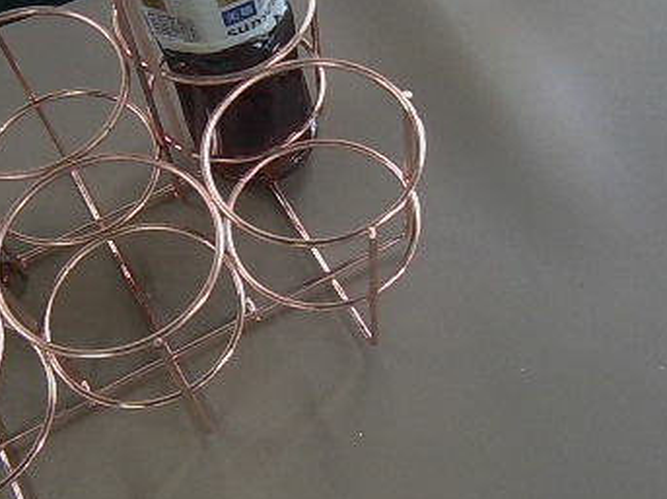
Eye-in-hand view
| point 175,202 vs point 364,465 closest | point 364,465 |
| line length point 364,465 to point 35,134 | 25.7 centimetres |
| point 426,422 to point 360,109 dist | 17.8 centimetres |
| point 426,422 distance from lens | 41.8 centimetres |
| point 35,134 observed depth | 50.1 centimetres |
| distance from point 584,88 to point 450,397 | 19.3 centimetres |
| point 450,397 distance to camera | 42.3 centimetres |
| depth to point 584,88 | 49.9 centimetres |
